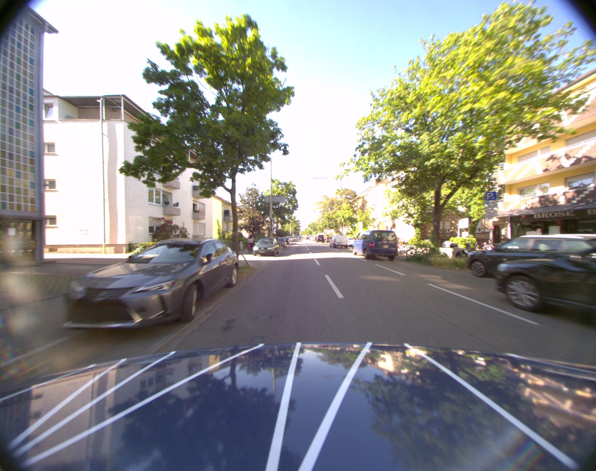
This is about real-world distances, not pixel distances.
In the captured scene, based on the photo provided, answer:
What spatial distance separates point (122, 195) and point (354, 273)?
18187 millimetres

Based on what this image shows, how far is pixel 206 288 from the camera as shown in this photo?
4489 millimetres

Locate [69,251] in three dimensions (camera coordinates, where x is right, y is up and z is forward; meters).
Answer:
(-17.87, -1.02, 16.26)

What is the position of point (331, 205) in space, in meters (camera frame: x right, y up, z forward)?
(8.84, 9.02, 57.48)

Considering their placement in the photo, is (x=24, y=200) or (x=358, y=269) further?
(x=24, y=200)

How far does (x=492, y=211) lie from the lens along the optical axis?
9710mm

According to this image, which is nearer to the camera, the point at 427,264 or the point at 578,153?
the point at 427,264

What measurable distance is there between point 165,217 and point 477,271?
2441cm

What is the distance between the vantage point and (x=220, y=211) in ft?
120

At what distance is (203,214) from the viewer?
3003 centimetres

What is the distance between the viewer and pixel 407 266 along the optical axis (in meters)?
11.3

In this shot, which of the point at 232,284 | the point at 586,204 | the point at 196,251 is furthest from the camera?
the point at 586,204

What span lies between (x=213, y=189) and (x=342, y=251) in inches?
514

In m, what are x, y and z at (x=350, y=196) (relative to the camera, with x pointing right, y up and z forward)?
(14.63, 11.91, 60.11)

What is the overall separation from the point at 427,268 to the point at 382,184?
130 feet

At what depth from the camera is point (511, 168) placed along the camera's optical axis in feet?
57.4

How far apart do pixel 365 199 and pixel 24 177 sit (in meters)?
61.2

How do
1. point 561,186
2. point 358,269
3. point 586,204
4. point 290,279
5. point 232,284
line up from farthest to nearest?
point 561,186
point 586,204
point 358,269
point 290,279
point 232,284

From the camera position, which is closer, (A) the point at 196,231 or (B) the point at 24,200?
(B) the point at 24,200

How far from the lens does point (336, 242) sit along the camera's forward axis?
25350mm

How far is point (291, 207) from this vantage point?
2363 centimetres

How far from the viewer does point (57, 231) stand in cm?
1617

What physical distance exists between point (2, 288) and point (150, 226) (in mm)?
13700
